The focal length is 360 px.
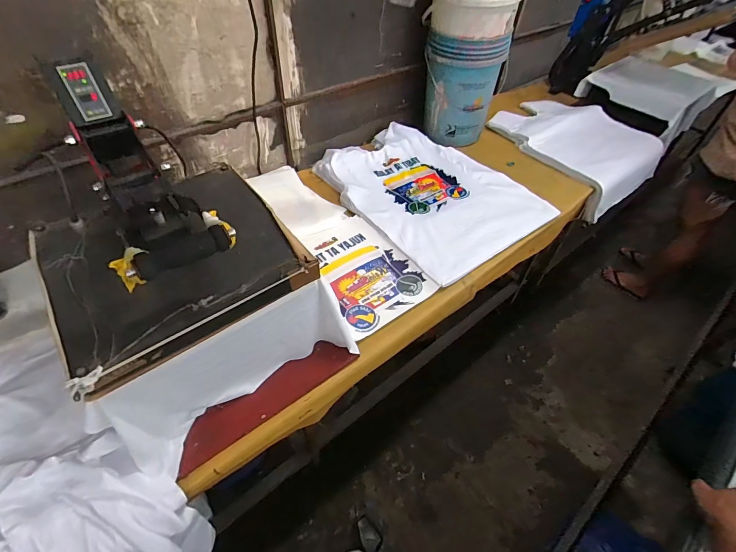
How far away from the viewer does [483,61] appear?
128.1 centimetres

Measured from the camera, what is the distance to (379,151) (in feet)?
4.493

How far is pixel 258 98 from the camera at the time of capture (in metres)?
1.101

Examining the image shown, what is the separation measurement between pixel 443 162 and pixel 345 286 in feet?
2.332

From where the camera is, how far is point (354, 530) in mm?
1208

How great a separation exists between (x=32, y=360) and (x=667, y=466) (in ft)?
6.316

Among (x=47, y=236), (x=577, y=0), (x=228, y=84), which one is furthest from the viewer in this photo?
(x=577, y=0)

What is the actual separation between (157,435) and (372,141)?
1257 mm

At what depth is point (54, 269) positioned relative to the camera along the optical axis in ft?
1.948

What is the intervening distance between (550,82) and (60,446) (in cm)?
287.5

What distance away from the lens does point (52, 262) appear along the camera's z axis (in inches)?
23.51

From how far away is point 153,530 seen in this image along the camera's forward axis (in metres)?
0.580

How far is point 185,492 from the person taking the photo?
0.631 meters

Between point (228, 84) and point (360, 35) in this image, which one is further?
point (360, 35)

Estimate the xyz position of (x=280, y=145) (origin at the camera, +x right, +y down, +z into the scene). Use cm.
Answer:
(-30.6, -45.9, 125.1)

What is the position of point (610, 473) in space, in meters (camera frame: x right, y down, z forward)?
(0.887, 0.723, 1.307)

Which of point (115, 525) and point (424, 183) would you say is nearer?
point (115, 525)

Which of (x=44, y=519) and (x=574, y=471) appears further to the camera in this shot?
(x=574, y=471)

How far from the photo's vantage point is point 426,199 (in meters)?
1.211

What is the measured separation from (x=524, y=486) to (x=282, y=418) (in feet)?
3.378

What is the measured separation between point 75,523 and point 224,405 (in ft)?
0.885

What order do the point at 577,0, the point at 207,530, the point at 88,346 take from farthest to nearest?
1. the point at 577,0
2. the point at 207,530
3. the point at 88,346

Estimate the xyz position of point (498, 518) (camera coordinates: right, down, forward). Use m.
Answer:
(0.460, 0.854, 1.258)
